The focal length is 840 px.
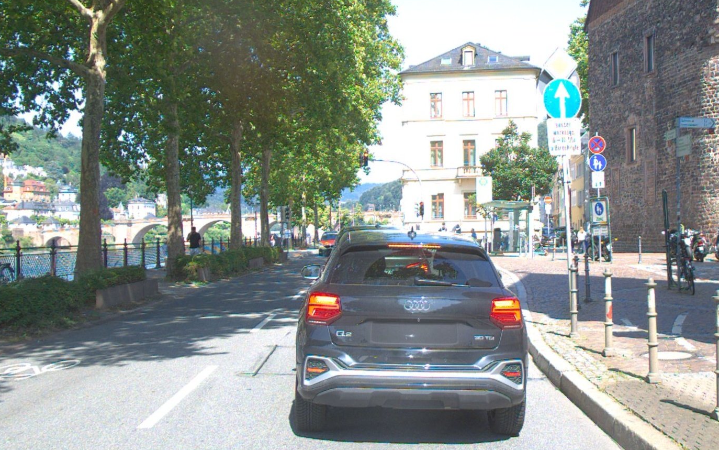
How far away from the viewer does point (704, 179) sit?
4099 centimetres

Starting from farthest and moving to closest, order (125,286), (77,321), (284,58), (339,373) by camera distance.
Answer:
1. (284,58)
2. (125,286)
3. (77,321)
4. (339,373)

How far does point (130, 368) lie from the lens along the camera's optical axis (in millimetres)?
9836

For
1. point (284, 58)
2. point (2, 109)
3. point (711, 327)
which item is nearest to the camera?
point (711, 327)

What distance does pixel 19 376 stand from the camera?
9.82 metres

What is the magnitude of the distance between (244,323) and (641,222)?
38484 mm

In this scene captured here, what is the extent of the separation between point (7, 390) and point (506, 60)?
65.1 metres

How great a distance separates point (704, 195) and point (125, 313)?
3193 centimetres

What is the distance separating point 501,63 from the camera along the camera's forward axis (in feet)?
230

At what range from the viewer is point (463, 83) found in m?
69.7

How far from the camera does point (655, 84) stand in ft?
151

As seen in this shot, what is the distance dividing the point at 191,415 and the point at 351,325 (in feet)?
6.20

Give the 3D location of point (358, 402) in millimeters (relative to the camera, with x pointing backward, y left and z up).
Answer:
(-5957, 7, -1192)

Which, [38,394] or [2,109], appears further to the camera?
[2,109]

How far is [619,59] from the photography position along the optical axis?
50.9 m

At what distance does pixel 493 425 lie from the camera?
242 inches

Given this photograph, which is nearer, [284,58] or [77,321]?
[77,321]

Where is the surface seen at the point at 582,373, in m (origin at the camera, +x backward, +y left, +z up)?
(-8.13, -2.17, -1.38)

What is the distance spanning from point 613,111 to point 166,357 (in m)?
46.0

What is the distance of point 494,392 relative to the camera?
233 inches

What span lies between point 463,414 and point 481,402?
95cm

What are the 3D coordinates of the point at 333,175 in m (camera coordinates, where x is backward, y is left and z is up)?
(-73.27, 2.21, 4.11)

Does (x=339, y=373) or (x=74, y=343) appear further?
(x=74, y=343)
